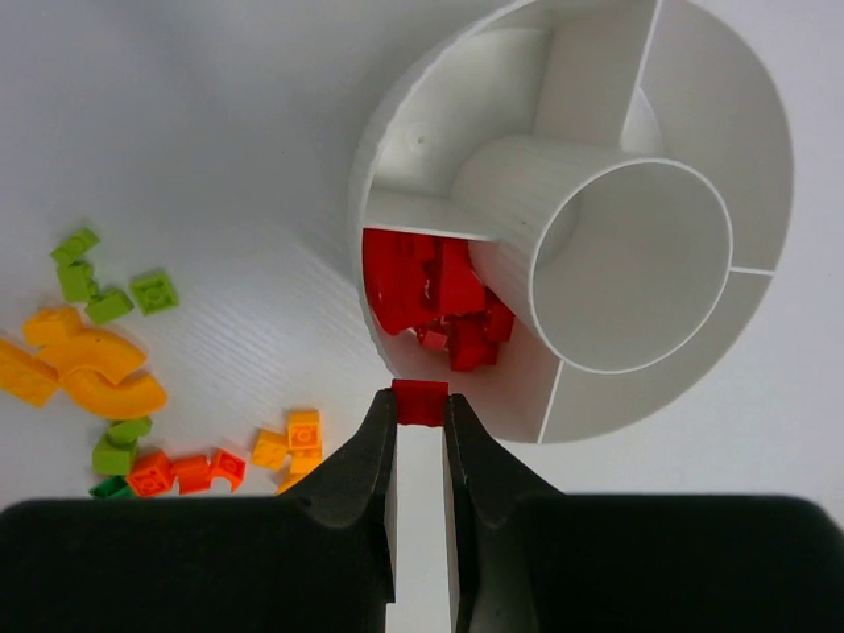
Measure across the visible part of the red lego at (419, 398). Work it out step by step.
Physical size ~ 1.1 cm
Endpoints: (418, 423), (420, 381)
Size in the image = sqrt((420 - 418)**2 + (423 - 381)**2) = 42 px
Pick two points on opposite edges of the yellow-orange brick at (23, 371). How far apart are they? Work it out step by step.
Physical size ~ 1.6 cm
Endpoints: (12, 392), (31, 359)
Size in the image = sqrt((31 - 12)**2 + (392 - 359)**2) = 38 px
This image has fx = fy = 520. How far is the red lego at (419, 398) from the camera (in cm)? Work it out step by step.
Distance = focal length * physical size / size in the image = 520 * 1.1 / 42 = 13.6 cm
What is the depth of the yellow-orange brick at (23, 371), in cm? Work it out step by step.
Distance = focal length * physical size / size in the image = 520 * 1.6 / 38 = 21.9 cm
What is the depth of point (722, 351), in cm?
19.1
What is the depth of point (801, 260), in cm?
29.9
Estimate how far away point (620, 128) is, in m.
0.15
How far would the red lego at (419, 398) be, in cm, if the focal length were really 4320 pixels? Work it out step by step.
Distance = focal length * physical size / size in the image = 4320 * 1.1 / 42 = 113.1 cm
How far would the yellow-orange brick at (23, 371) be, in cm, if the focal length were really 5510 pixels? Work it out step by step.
Distance = focal length * physical size / size in the image = 5510 * 1.6 / 38 = 232.0 cm
